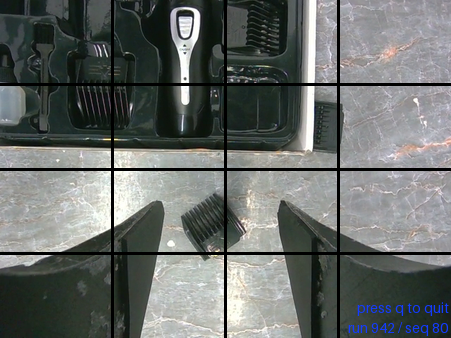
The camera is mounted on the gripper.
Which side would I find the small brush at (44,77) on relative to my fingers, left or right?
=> left
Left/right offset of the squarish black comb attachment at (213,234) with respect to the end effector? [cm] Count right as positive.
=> -0.8
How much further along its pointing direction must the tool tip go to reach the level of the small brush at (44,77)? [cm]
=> 11.3
